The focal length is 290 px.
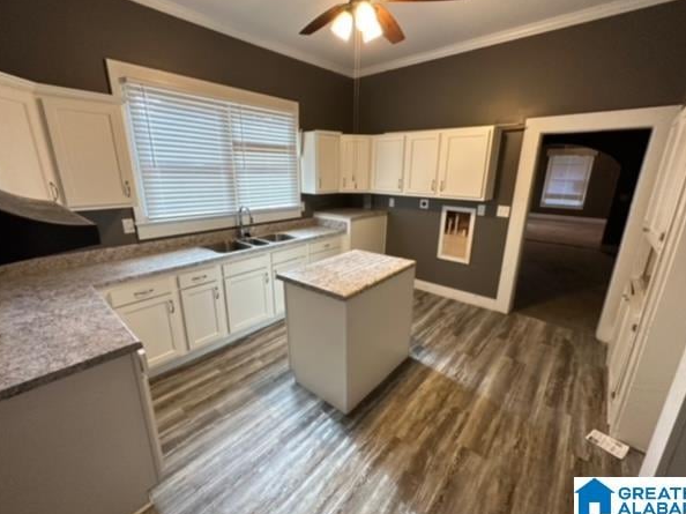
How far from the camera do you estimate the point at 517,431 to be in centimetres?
188

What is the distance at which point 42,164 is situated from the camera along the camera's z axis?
1.74 meters

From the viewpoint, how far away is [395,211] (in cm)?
411

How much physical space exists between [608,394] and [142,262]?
372cm

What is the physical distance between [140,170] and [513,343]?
12.4 ft

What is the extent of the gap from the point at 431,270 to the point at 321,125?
2463mm

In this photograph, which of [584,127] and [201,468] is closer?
[201,468]

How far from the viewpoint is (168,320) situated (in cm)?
229

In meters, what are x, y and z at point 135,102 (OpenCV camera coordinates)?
(-1.68, -1.26, 2.32)

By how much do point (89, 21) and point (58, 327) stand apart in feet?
7.20

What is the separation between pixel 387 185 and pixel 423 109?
1034 mm

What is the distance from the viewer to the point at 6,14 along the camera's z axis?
1768 millimetres

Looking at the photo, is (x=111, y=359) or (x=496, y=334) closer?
(x=111, y=359)

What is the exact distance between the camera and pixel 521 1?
2.32m

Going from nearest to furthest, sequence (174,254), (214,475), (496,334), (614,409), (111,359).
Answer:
(111,359) → (214,475) → (614,409) → (174,254) → (496,334)

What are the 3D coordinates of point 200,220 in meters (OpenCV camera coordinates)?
(-1.41, -0.37, 2.86)

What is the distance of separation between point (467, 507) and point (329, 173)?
3335 mm

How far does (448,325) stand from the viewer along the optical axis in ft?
10.4

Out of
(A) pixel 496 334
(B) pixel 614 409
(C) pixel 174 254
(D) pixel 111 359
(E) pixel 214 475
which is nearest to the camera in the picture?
(D) pixel 111 359

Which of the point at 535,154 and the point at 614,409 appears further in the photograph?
the point at 535,154

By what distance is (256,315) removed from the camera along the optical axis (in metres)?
2.91

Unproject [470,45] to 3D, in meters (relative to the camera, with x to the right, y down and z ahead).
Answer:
(1.38, -2.28, 3.08)

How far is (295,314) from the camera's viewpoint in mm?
2085
